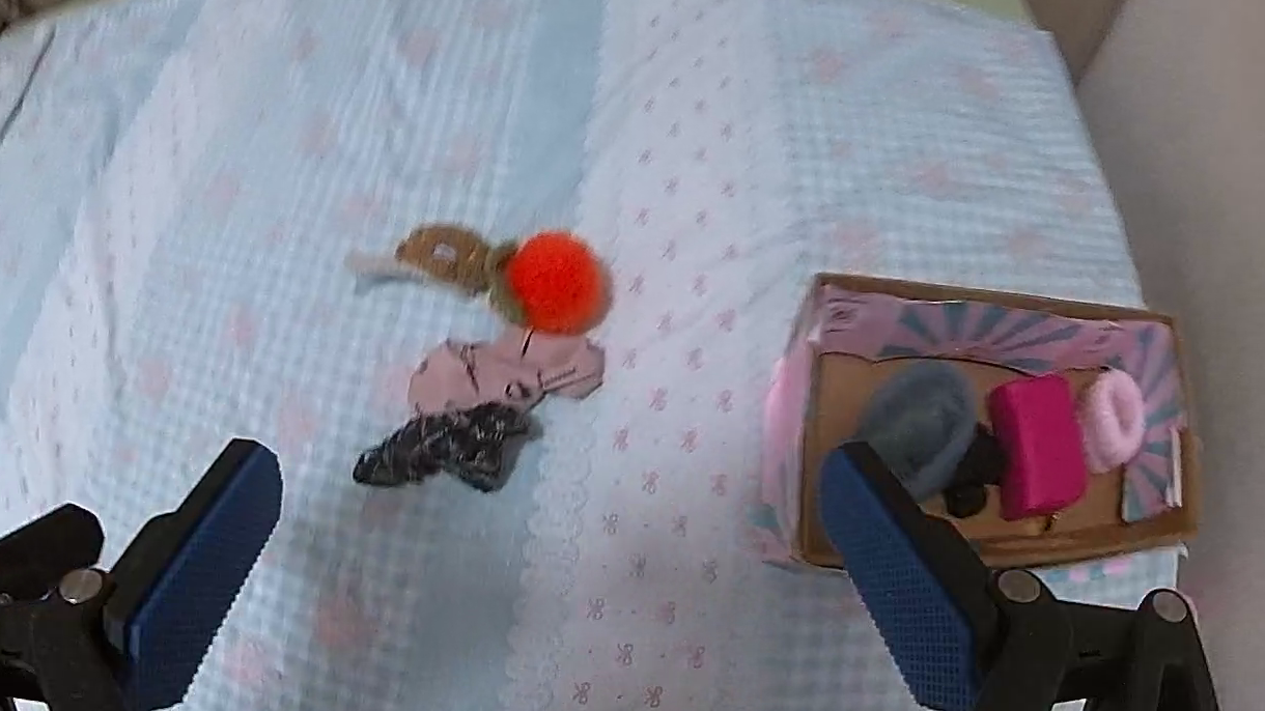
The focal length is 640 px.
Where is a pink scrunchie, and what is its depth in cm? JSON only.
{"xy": [509, 373], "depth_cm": 44.0}
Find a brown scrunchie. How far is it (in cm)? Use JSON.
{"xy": [442, 251], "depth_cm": 48.2}
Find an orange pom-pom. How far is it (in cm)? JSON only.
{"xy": [558, 282], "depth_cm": 45.0}
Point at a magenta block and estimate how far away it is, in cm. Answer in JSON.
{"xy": [1038, 446], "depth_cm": 32.3}
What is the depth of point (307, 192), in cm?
55.9
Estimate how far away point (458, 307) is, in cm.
48.5
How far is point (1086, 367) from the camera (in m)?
0.354
